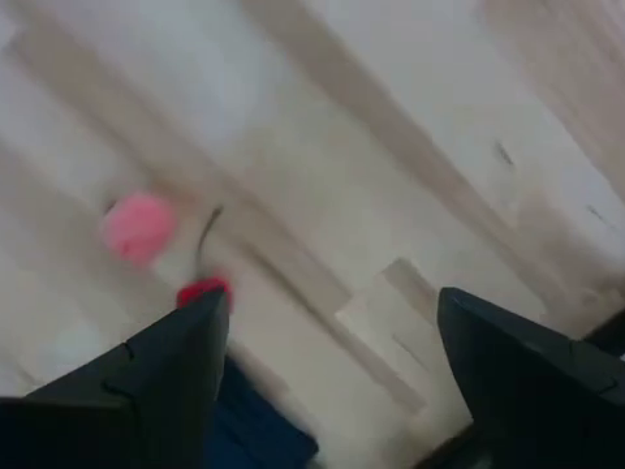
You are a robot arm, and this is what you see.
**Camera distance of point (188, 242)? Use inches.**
8.1

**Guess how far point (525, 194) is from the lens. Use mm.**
202

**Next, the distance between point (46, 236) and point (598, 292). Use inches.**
10.8

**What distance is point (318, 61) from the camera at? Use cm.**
18.4

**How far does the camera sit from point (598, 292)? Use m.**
0.212

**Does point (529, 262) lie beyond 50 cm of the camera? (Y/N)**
N.

